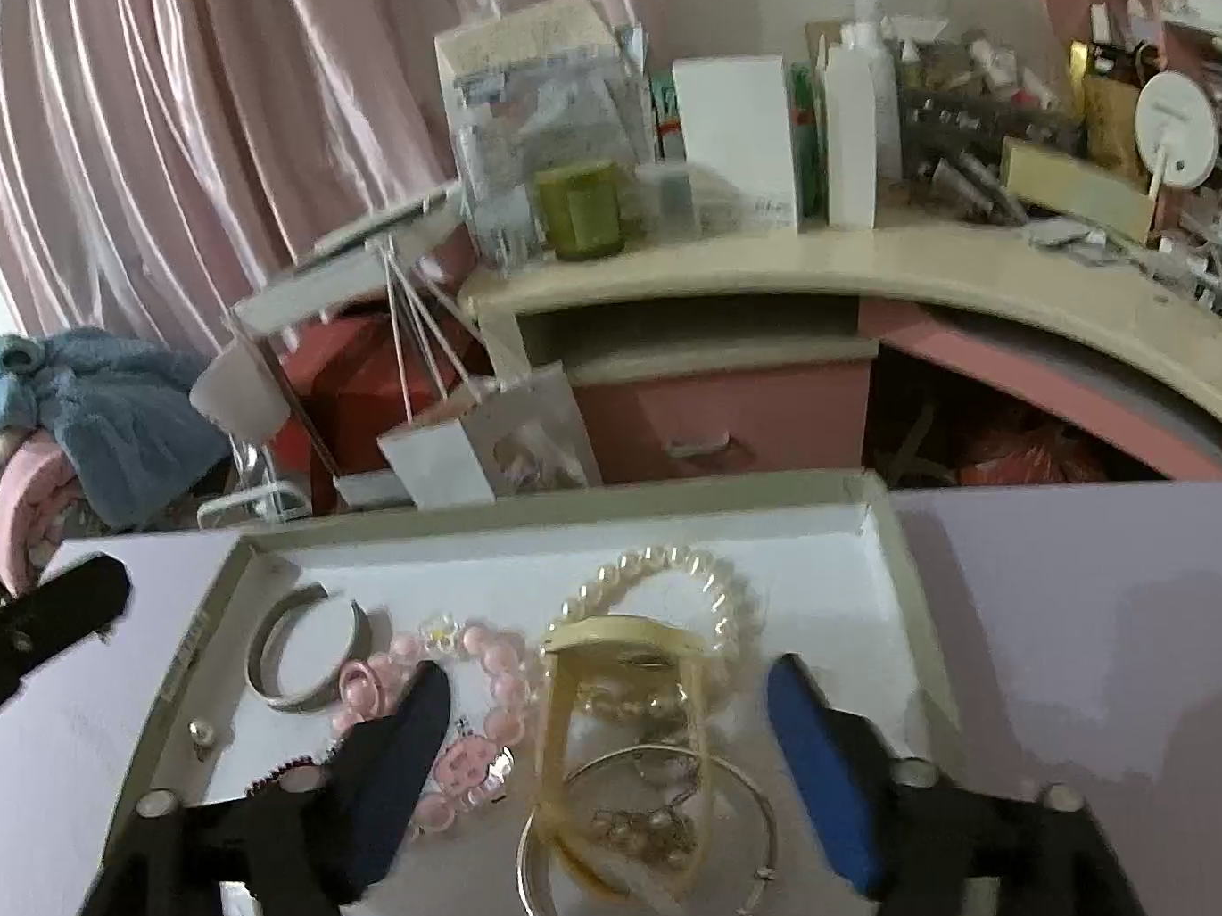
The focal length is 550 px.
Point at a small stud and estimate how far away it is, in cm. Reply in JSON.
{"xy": [202, 730], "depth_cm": 18.2}
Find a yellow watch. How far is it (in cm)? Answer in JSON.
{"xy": [625, 650], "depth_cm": 15.2}
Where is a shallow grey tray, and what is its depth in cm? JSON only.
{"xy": [906, 588], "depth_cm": 15.6}
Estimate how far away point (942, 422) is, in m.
0.712
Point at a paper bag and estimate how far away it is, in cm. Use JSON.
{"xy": [478, 454], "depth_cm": 48.0}
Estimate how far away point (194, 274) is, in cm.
73.1
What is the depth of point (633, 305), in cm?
56.4
